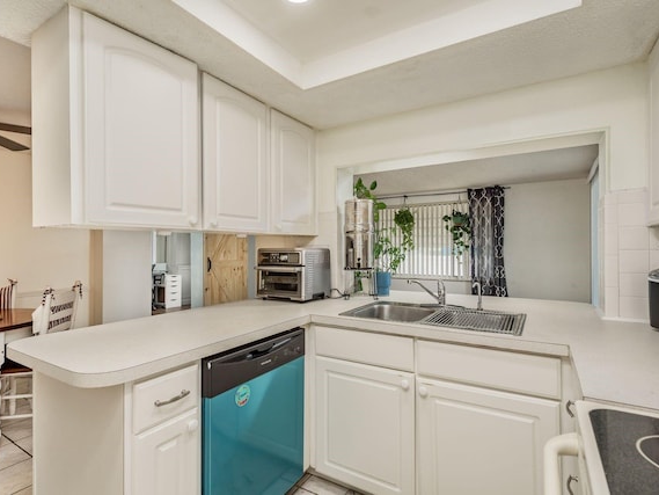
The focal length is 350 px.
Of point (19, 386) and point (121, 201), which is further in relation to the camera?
point (19, 386)

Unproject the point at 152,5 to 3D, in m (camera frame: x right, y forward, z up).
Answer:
(-0.65, 1.29, 0.89)

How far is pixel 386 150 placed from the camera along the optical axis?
7.64ft

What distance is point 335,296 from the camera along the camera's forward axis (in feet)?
8.24

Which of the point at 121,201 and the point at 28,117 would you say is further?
the point at 28,117

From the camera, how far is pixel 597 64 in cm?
169

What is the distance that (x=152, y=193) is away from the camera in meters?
1.52

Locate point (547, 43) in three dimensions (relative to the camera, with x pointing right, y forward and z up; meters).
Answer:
(0.93, 1.52, 0.88)

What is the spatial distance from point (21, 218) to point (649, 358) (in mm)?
4784

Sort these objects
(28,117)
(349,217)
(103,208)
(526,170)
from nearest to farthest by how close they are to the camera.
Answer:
(103,208), (349,217), (28,117), (526,170)

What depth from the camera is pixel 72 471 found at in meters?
1.19

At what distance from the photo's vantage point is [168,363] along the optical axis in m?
1.15

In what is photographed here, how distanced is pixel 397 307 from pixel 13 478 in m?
2.36

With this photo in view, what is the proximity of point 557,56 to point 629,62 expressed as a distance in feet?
1.22

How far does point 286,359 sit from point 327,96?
4.79 ft

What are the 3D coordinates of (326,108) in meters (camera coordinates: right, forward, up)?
(-0.02, 2.20, 0.87)

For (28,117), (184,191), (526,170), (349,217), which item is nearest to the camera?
(184,191)

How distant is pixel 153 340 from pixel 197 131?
3.25ft

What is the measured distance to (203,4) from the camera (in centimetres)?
138

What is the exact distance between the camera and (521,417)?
137 cm

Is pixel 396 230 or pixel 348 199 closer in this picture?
pixel 348 199

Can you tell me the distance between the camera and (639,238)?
1.66 meters

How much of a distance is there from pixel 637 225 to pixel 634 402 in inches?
47.3
